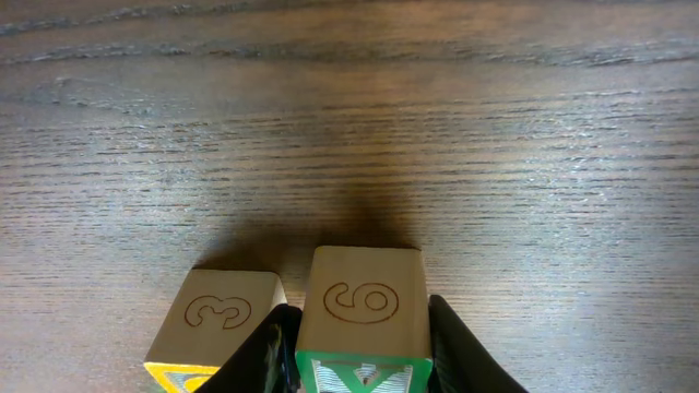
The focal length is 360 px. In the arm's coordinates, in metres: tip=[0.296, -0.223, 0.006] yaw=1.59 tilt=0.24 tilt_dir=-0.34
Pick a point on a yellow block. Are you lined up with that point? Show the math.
Yellow block: at (216, 326)
Where the gripper would land: (351, 273)
Gap right in the image ≈ -0.034 m
Gap up in the image ≈ 0.000 m
Image right, in the arm's axes = (cos(yaw), sin(yaw)) = (cos(1.59), sin(1.59)) = (-0.019, 1.000)
Image up, in the arm's axes = (-sin(yaw), cos(yaw)) = (-1.000, -0.019)
Move = gap right × image right + gap up × image up = -0.034 × (-0.019, 1.000) + 0.000 × (-1.000, -0.019) = (0.001, -0.034) m
Target = tip + move = (0.296, -0.223) + (0.001, -0.034) = (0.297, -0.257) m
Length of the move = √(0.001² + (-0.034)²) = 0.034 m
Lined up (within 0.02 m)? 0.034 ≥ 0.02, so no
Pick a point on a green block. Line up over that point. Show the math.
Green block: at (363, 318)
Where the gripper would land: (351, 273)
Gap right in the image ≈ 0.004 m
Gap up in the image ≈ 0.017 m, after correcting for the viewing angle (in raw pixels, the point is below the landing spot)
Image right, in the arm's axes = (cos(yaw), sin(yaw)) = (cos(1.59), sin(1.59)) = (-0.019, 1.000)
Image up, in the arm's axes = (-sin(yaw), cos(yaw)) = (-1.000, -0.019)
Move = gap right × image right + gap up × image up = 0.004 × (-0.019, 1.000) + 0.017 × (-1.000, -0.019) = (-0.017, 0.004) m
Target = tip + move = (0.296, -0.223) + (-0.017, 0.004) = (0.279, -0.219) m
Length of the move = √((-0.017)² + 0.004²) = 0.017 m
Lined up already (within 0.02 m)? 0.017 < 0.02, so yes
